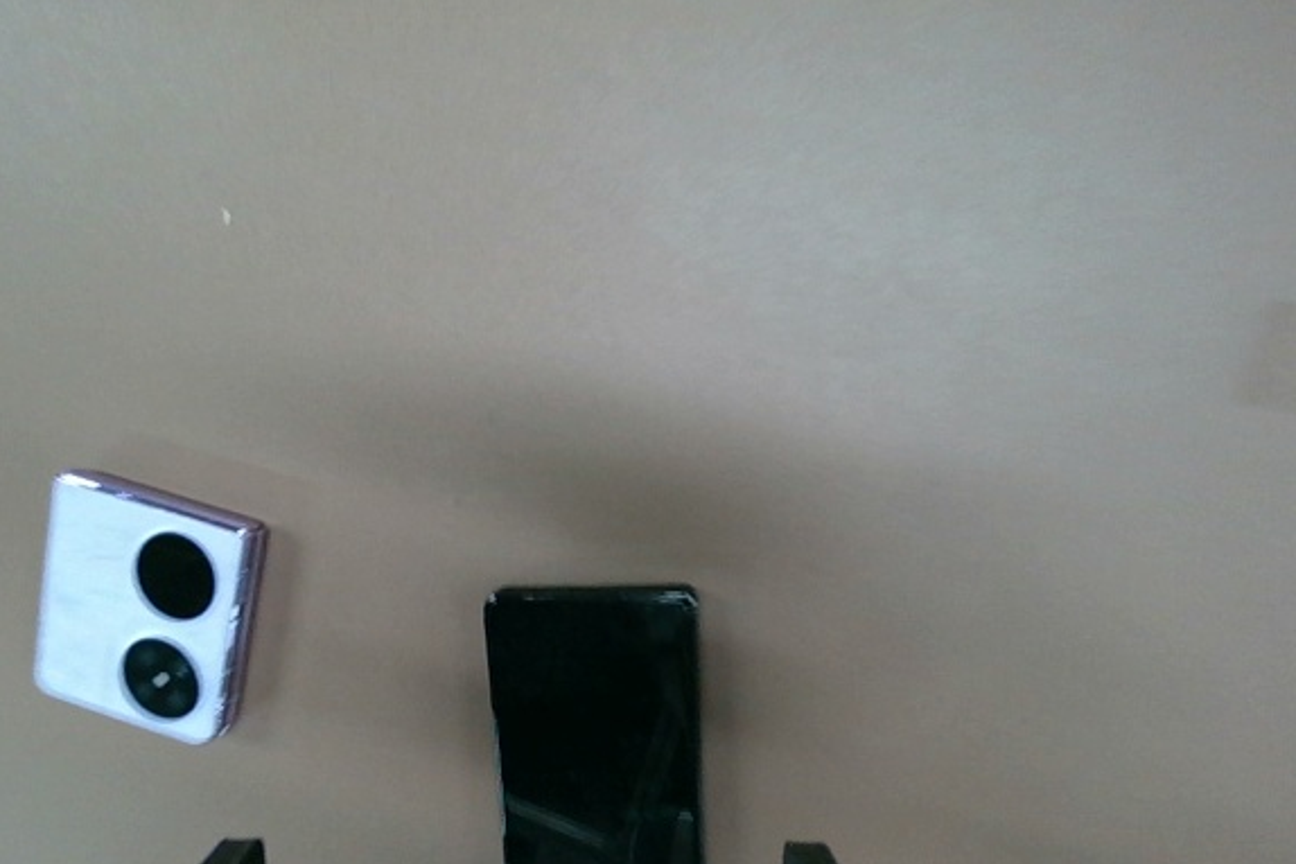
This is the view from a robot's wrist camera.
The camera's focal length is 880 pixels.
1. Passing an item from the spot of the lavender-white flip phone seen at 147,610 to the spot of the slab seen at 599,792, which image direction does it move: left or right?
Right.
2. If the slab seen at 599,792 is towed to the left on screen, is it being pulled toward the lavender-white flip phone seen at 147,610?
Yes.
